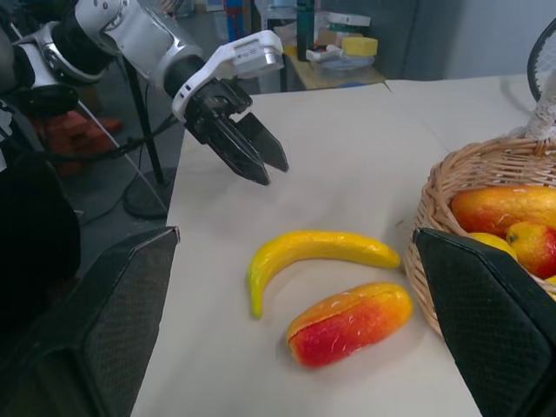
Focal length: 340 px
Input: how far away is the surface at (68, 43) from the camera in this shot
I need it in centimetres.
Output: 32.7 centimetres.
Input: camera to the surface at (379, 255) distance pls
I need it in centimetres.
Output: 32.4 centimetres.
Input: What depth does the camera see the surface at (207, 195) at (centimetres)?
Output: 43.5 centimetres.
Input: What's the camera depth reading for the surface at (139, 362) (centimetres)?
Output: 7.3 centimetres.
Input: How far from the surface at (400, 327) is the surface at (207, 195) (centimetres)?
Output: 27.0 centimetres.
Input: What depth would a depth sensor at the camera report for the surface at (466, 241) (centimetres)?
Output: 8.3 centimetres.
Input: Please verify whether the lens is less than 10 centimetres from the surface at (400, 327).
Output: No.
